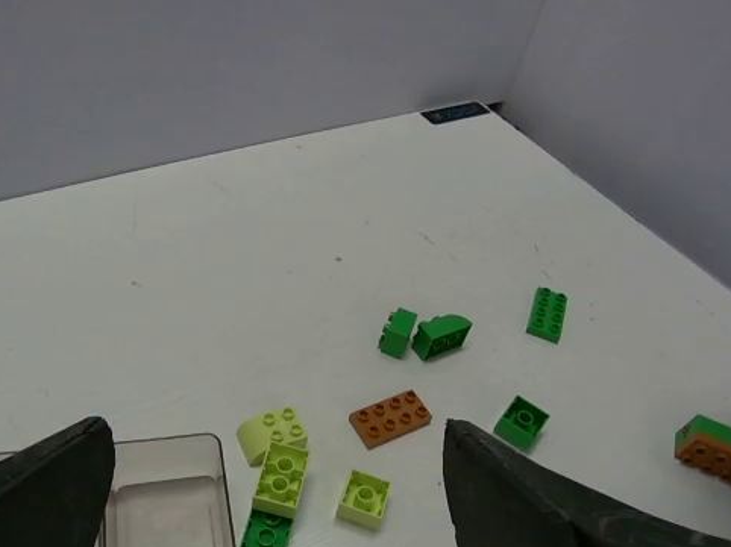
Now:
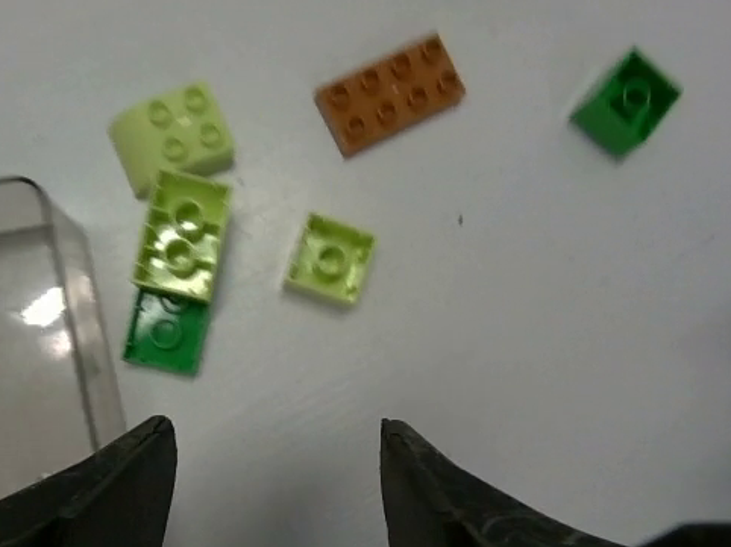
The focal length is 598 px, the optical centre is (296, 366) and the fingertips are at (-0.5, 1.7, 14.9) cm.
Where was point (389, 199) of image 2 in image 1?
[395, 470]
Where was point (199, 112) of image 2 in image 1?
[290, 419]
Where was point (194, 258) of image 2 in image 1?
[289, 488]
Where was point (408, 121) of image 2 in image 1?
[402, 430]
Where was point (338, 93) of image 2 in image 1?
[362, 414]
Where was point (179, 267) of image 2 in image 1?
[279, 494]
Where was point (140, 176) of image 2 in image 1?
[253, 453]
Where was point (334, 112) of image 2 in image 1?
[361, 424]
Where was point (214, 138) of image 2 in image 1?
[298, 431]
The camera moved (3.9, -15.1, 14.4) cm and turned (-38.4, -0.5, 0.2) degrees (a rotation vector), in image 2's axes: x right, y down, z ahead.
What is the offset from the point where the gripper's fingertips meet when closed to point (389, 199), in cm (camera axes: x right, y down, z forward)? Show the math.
Match in image 1: (395, 470)
Lens distortion: small
With the camera's turn undone = (395, 470) rotated by (38.4, 0.5, -0.2) degrees = (413, 40)
Disparity in y = 40 − 199 = -159 px
Pixels from centre = 40 − 366 = -326 px
Depth = (focal length × move down − pixels from centre × move ahead) / disparity = (598 × (-15.1) − (-326) × 14.4) / (-159) = (-9029.8 − (-4694.4)) / (-159) = -4335.4 / (-159) = 27.3 cm
Right of the camera = (x − centre x) × depth / focal length = (389 − 296) × 27.3 / 598 = 4.2 cm
Down from the camera = (y − centre y) × depth / focal length = (199 − 366) × 27.3 / 598 = -7.6 cm
Offset = (right, down, depth) − fingertips = (4.2, -7.6, 27.3) − (-0.5, 1.7, 14.9) = (4.7, -9.3, 12.4) cm
Between the fingers? no
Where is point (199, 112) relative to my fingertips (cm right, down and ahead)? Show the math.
Match in image 1: (290, 419)
Lens distortion: small
With the camera's turn undone = (290, 419) rotated by (38.4, 0.5, -0.2) degrees = (294, -27)
Disparity in y = -27 − 112 = -139 px
Pixels from centre = -27 − 366 = -393 px
Depth = (focal length × move down − pixels from centre × move ahead) / disparity = (598 × (-15.1) − (-393) × 14.4) / (-139) = (-9029.8 − (-5659.2)) / (-139) = -3370.6 / (-139) = 24.2 cm
Right of the camera = (x − centre x) × depth / focal length = (199 − 296) × 24.2 / 598 = -3.9 cm
Down from the camera = (y − centre y) × depth / focal length = (112 − 366) × 24.2 / 598 = -10.3 cm
Offset = (right, down, depth) − fingertips = (-3.9, -10.3, 24.2) − (-0.5, 1.7, 14.9) = (-3.4, -12.0, 9.3) cm
Between the fingers? no
